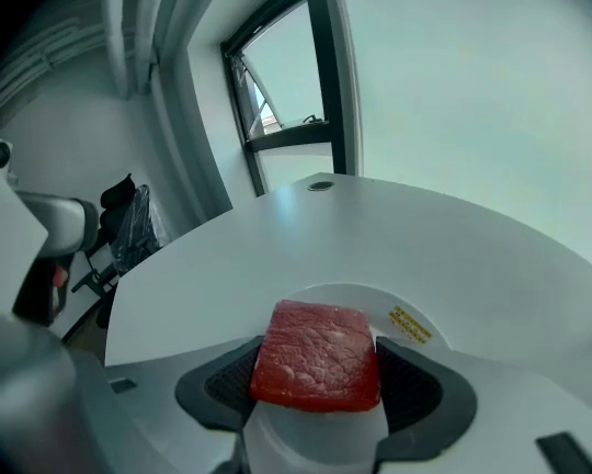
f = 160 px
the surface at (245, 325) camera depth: 0.141 m
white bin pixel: No white bin in this image
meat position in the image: (317, 352)
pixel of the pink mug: Not visible
